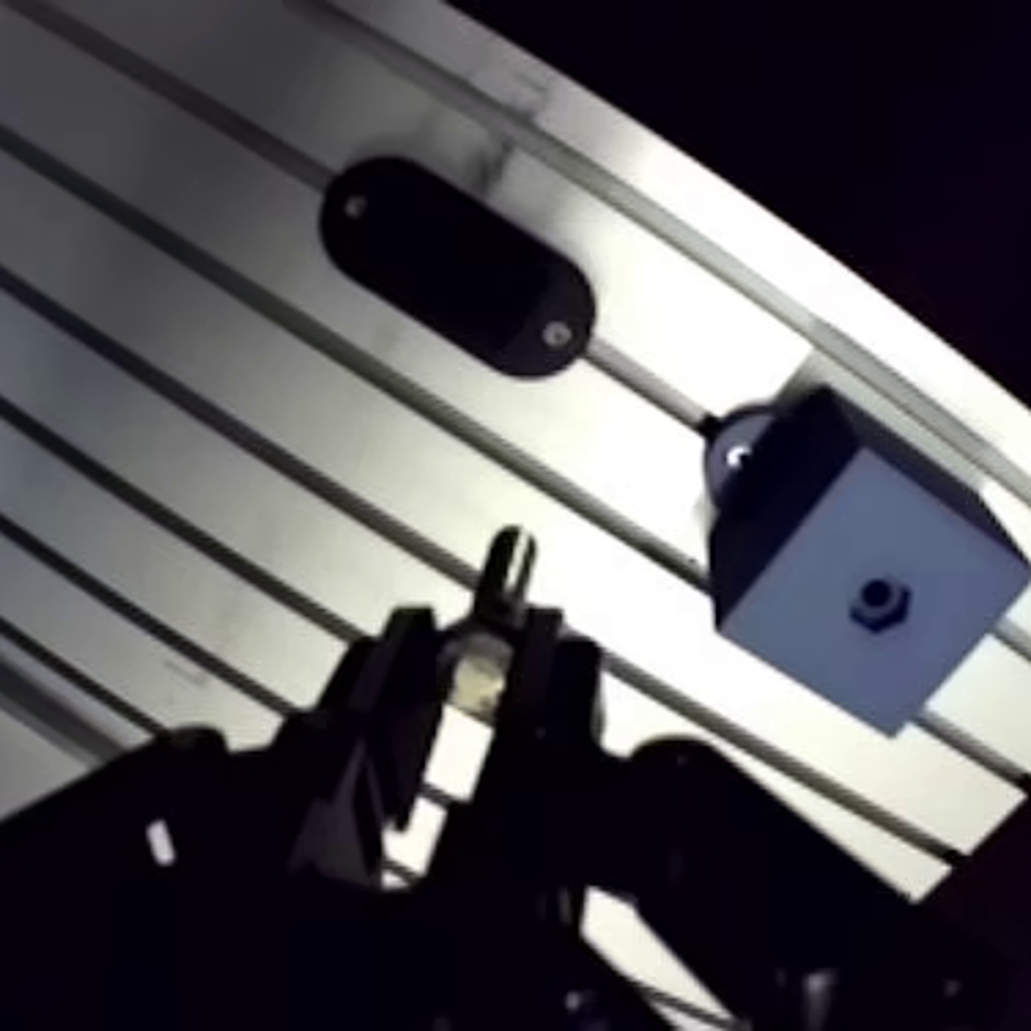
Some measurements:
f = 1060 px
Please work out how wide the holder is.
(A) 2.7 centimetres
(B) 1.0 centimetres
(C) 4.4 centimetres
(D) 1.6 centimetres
C
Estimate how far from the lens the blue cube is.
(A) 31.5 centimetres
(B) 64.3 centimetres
A
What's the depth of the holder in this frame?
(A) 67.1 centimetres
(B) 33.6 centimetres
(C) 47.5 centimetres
B
